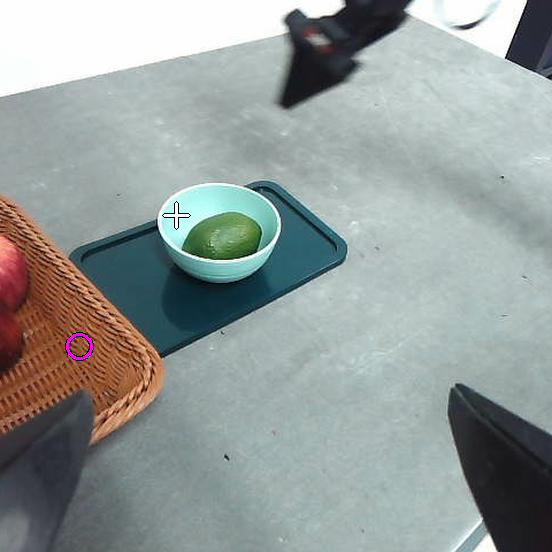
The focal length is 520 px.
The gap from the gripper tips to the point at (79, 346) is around 35.2 centimeters.
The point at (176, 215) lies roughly 42.8 centimeters from the fingertips.
